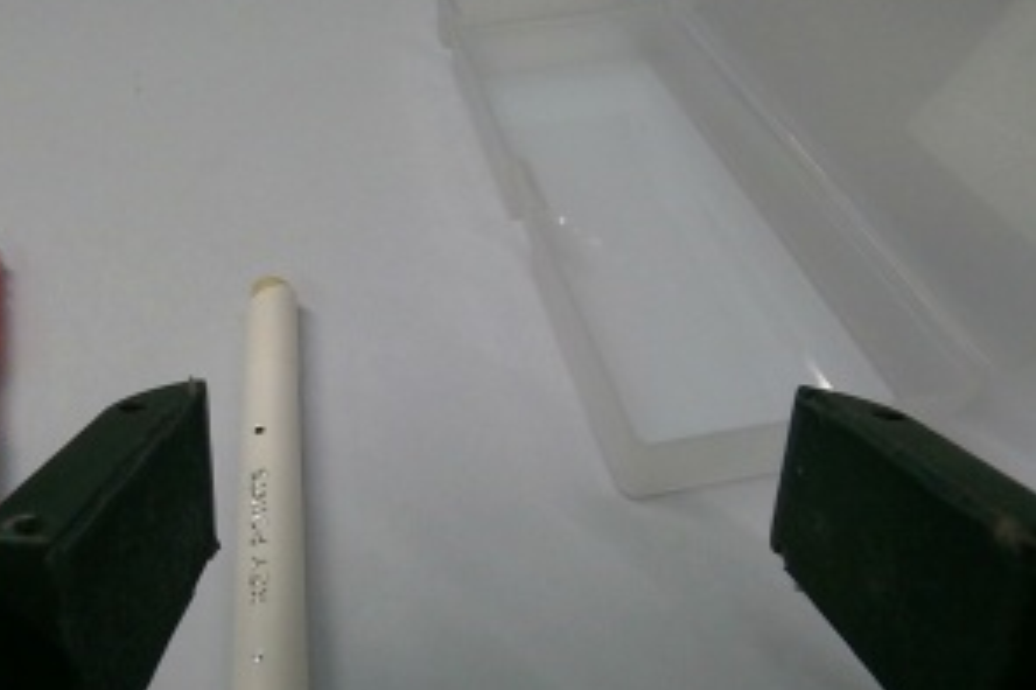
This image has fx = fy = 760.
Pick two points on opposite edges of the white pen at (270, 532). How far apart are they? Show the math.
True size ≈ 1.2 cm
Edge pixels: (236, 532), (302, 532)
Apparent size = 302 - 236 = 66 px
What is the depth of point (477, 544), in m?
0.15
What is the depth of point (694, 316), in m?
0.18
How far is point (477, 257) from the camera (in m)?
0.20
